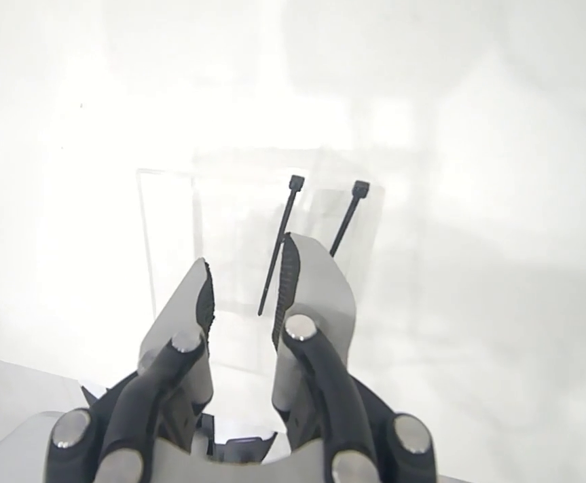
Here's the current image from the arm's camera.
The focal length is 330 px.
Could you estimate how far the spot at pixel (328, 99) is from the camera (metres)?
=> 0.136 metres, roughly.
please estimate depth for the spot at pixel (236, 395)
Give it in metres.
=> Roughly 0.205 metres.
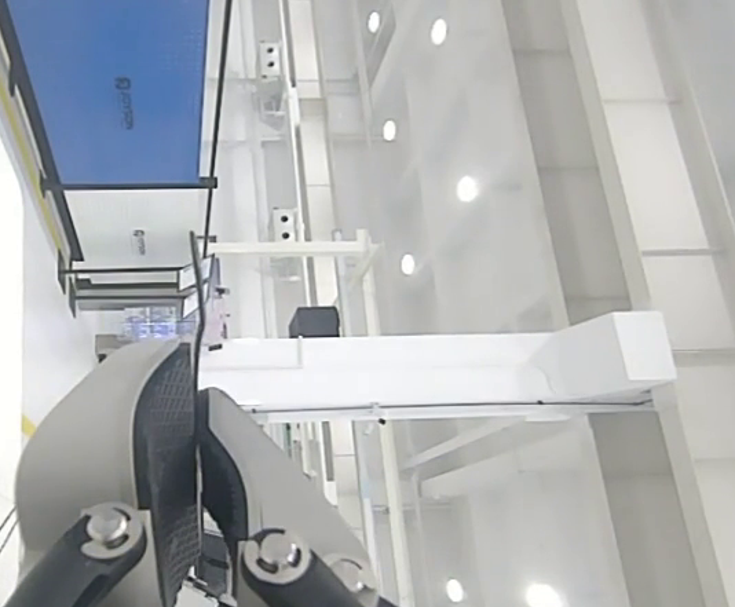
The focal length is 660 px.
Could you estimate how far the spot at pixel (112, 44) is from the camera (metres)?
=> 2.572 metres, roughly.
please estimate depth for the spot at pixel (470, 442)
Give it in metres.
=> Roughly 5.115 metres.
